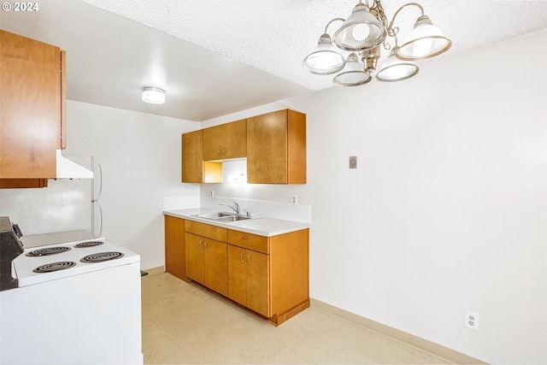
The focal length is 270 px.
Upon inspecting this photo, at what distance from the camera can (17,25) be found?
5.38ft

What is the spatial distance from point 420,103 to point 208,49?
170 cm

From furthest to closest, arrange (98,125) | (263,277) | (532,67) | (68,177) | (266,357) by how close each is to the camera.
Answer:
(98,125), (263,277), (266,357), (532,67), (68,177)

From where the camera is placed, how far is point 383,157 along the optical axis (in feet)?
7.93

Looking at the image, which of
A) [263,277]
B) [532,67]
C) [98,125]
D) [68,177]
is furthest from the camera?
[98,125]

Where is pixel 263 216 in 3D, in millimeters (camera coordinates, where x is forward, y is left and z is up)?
(3449, 125, -436)

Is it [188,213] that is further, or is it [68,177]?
[188,213]

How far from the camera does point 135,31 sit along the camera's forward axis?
67.7 inches

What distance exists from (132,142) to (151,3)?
8.74ft

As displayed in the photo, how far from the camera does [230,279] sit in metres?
2.92

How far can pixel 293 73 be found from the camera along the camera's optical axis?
95.3 inches

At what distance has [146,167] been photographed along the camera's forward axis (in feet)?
12.8

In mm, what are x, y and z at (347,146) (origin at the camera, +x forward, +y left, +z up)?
(2672, -730, 354)

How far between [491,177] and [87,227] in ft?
13.7

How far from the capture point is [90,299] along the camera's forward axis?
1667mm

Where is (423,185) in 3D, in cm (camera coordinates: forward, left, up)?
(219, -121, -2)

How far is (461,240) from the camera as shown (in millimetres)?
2018

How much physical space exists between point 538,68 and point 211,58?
87.2 inches

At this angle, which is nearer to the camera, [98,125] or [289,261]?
[289,261]

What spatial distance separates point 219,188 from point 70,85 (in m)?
2.16

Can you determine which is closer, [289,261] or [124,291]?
[124,291]

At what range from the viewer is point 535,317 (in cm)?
174

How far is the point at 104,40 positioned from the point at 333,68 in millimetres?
1569
